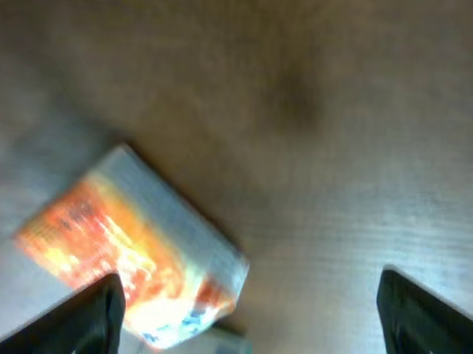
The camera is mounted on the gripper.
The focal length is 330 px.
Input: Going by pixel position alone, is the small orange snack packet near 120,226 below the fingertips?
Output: No
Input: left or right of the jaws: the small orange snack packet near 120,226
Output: Left
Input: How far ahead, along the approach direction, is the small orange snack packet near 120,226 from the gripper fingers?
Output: Approx. 42 mm
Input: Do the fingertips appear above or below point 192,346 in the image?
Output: Above
